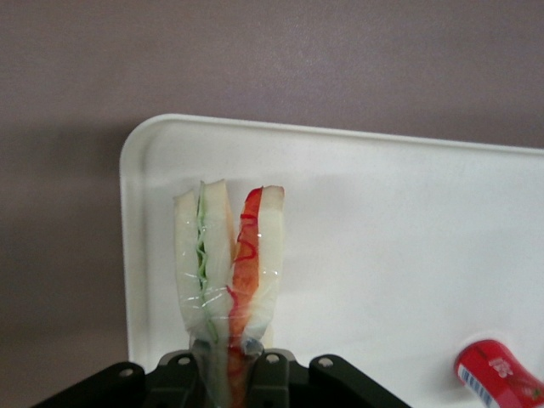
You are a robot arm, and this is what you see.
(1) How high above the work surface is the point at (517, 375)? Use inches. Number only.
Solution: 1.5
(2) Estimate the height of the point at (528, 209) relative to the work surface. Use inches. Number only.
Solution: 0.0
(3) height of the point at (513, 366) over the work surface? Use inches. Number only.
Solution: 1.2
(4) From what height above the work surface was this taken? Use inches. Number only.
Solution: 8.8
